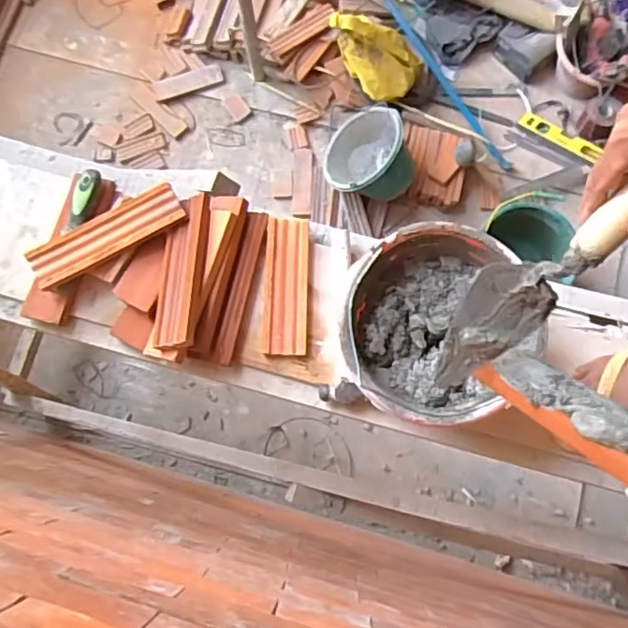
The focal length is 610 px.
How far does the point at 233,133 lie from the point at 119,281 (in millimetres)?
1296

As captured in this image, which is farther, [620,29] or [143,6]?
[143,6]

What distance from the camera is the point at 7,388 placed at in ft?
5.28

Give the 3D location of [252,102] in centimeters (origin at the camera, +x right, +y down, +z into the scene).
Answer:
(-20.8, -71.4, 204.5)

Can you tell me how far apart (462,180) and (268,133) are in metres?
0.66

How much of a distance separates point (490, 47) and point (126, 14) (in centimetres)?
125.5

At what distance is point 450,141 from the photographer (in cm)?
190.9

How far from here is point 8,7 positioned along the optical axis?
2082 mm

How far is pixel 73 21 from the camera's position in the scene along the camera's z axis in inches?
82.89

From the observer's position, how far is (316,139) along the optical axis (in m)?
2.00

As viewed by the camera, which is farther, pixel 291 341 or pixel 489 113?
pixel 489 113

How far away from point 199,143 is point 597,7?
1346mm

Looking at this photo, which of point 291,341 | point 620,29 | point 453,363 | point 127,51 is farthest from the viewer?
point 127,51

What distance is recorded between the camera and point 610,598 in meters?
1.70

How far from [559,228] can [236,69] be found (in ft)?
3.85

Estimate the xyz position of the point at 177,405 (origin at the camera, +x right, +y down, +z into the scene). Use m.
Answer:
(-0.418, 0.280, 1.859)

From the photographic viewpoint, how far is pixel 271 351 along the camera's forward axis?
86.4cm

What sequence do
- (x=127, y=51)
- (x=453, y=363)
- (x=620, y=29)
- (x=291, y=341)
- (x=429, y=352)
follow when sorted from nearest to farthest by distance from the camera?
(x=453, y=363), (x=429, y=352), (x=291, y=341), (x=620, y=29), (x=127, y=51)

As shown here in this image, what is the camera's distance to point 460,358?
1.754 feet

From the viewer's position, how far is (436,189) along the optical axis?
1.91 metres

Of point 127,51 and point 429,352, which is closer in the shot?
point 429,352

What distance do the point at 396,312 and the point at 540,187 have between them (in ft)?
4.59

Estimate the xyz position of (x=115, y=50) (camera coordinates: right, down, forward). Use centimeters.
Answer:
(-68.3, -90.9, 209.5)
